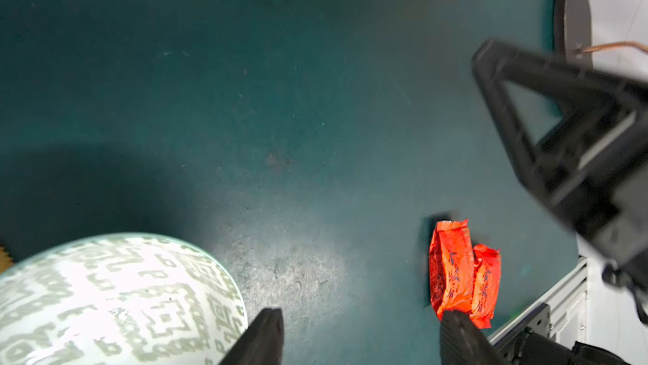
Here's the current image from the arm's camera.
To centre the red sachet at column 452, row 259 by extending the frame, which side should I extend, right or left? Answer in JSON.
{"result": "right"}
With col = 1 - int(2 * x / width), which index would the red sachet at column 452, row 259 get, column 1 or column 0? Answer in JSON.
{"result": "column 0"}
